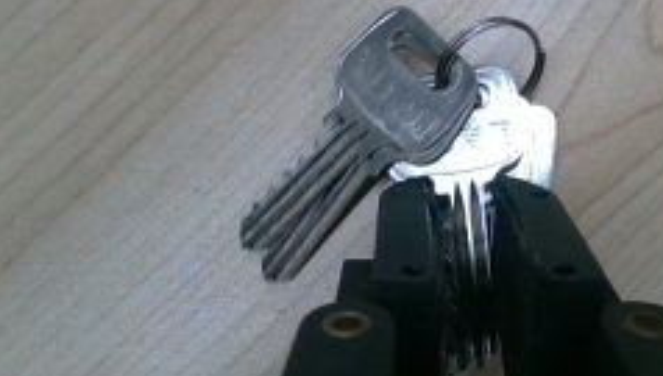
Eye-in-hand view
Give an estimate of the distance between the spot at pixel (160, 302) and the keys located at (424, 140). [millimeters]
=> 59 mm.
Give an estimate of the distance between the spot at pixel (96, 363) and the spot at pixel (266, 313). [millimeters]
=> 33 mm.
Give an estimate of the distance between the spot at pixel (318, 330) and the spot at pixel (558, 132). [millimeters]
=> 66 mm.
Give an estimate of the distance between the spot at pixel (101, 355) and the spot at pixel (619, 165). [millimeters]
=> 103 mm.
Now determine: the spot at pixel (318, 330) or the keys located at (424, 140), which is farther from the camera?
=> The keys located at (424, 140).
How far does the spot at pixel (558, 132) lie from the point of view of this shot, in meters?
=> 0.110 m.
